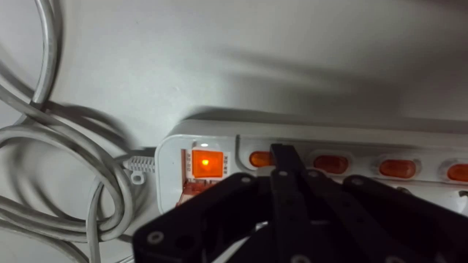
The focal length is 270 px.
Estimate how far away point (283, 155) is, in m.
0.150
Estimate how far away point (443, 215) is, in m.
0.099
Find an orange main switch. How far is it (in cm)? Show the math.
Pixel: (207, 159)
Edge pixels: (192, 164), (223, 164)
Span in pixels = 223 - 192 = 31 px
Physical span ≈ 2.0 cm
Distance from the camera = focal length * physical span / span in pixels = 270 * 2.0 / 31 = 17.4 cm
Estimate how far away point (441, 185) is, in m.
0.175
